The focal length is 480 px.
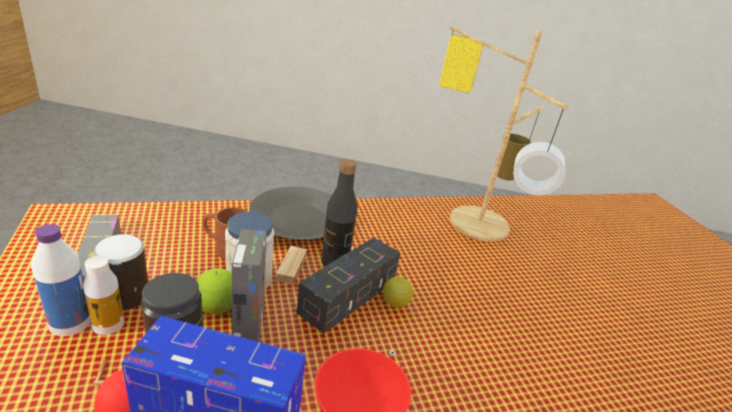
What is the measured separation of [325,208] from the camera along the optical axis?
3.781 feet

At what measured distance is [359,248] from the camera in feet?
3.031

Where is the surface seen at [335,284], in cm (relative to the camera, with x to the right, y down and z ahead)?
(-5.3, 13.5, 82.4)

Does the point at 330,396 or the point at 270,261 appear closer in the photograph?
the point at 330,396

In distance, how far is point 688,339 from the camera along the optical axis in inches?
37.04

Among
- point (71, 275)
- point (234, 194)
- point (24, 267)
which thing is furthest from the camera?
point (234, 194)

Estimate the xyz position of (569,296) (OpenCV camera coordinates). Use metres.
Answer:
(0.431, 0.191, 1.006)

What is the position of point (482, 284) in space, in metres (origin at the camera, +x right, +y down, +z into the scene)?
(0.245, 0.164, 1.001)

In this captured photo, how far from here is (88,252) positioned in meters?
0.857

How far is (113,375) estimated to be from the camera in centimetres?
62.0

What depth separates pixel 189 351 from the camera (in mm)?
479

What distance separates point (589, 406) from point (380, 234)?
53.8 centimetres

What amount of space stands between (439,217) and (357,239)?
0.816ft

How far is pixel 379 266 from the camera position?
88.4cm

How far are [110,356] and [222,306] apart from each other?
176mm

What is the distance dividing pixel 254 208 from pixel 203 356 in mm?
637

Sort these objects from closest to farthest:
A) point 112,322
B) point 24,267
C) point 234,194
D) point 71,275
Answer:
point 71,275 < point 112,322 < point 24,267 < point 234,194

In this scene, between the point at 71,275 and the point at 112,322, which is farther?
the point at 112,322

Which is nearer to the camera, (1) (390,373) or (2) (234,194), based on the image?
(1) (390,373)

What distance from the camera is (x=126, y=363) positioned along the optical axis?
1.498ft

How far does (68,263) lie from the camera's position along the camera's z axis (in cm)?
69.3

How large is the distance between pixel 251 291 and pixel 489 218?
27.93 inches

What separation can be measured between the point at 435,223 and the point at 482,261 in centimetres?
16.2
